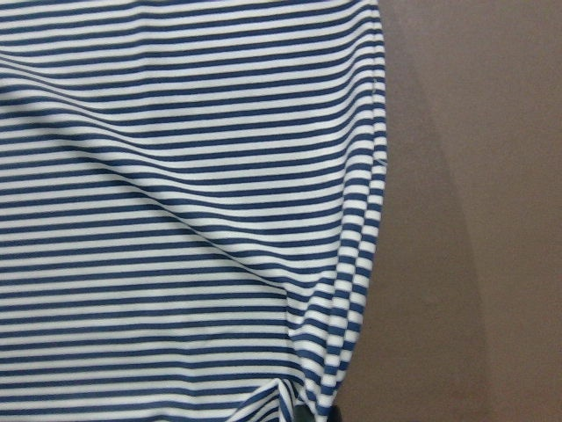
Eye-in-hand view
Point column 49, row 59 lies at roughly 19.8 cm from the camera.
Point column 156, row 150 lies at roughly 19.4 cm from the camera.
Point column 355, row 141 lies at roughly 17.9 cm from the camera.
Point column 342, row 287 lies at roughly 16.2 cm from the camera.
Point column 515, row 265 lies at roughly 18.7 cm from the camera.
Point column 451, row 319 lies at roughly 18.7 cm from the camera.
